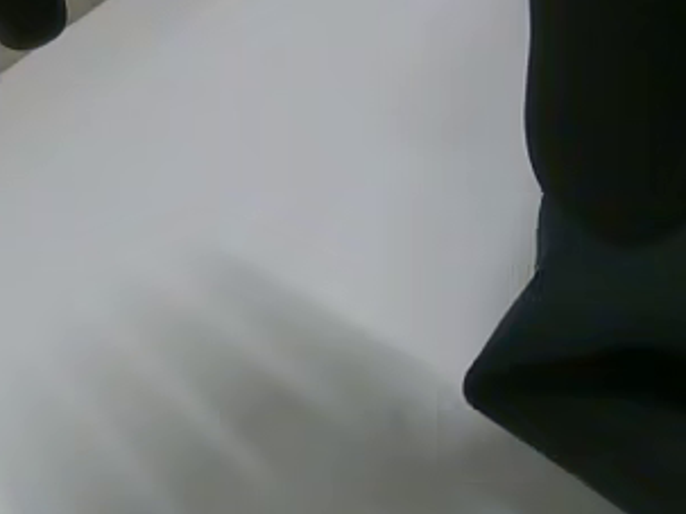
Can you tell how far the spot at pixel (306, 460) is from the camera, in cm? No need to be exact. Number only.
28
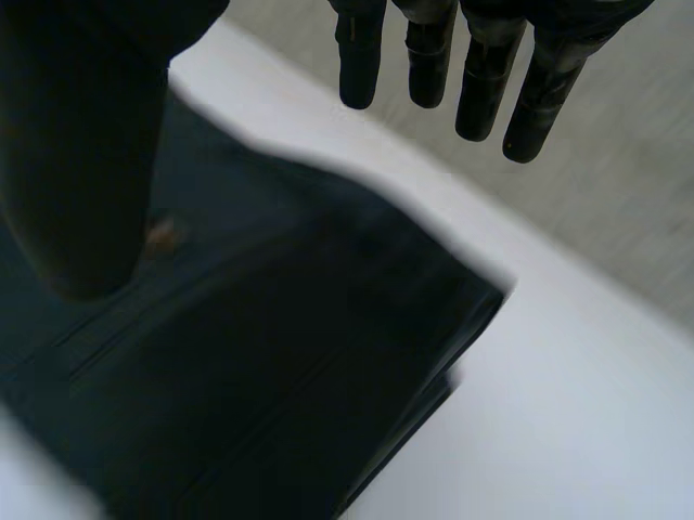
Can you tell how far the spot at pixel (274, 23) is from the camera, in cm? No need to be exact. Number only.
74
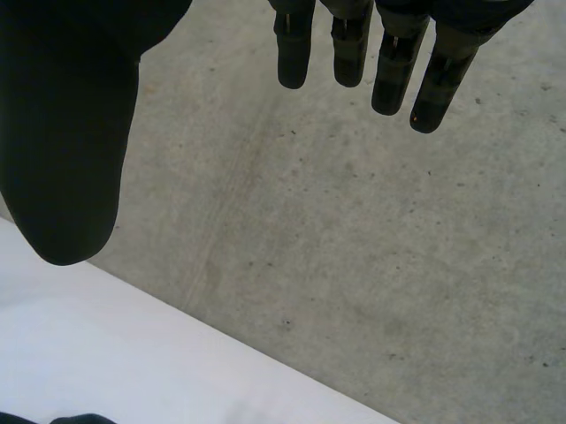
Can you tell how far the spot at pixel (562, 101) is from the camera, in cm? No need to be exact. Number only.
59
